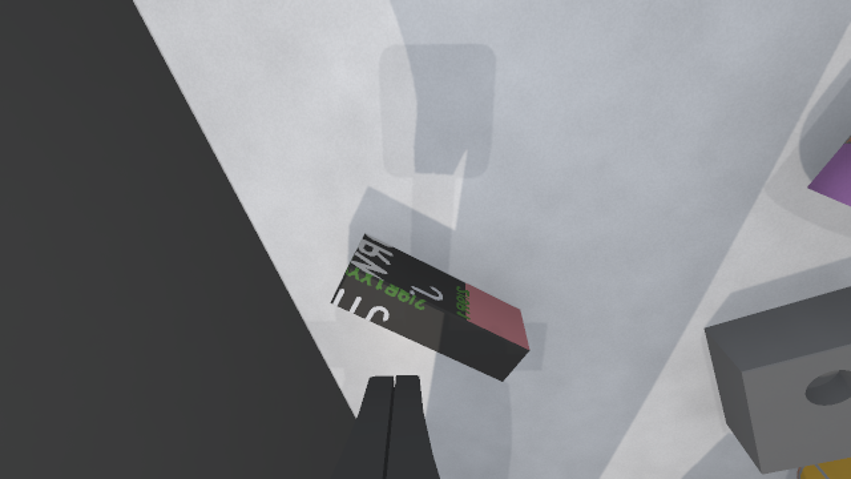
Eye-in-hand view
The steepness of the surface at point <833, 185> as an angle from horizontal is 80°.
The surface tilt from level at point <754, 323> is 90°.
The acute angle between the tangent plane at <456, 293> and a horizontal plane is 90°.
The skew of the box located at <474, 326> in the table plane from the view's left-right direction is 28°.
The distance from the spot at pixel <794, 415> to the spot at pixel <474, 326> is 0.13 m.
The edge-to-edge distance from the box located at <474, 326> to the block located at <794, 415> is 0.08 m.
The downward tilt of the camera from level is 63°.
